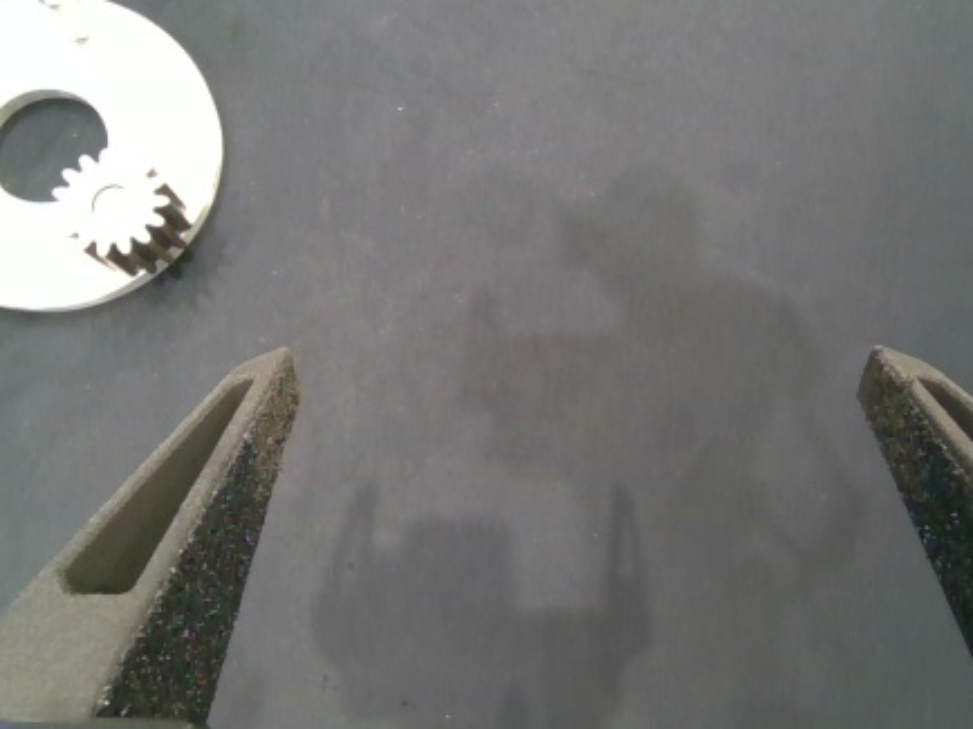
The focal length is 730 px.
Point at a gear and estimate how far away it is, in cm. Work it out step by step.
Pixel: (131, 223)
Endpoints: (79, 166), (165, 261)
Size in the image = √((165 − 79)² + (261 − 166)²) = 128 px
True size ≈ 5.3 cm
Depth = focal length × true size ÷ size in the image = 730 × 5.3 ÷ 128 = 30.2 cm
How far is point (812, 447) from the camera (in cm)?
31.0
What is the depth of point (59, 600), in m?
0.075
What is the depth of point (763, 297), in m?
0.318
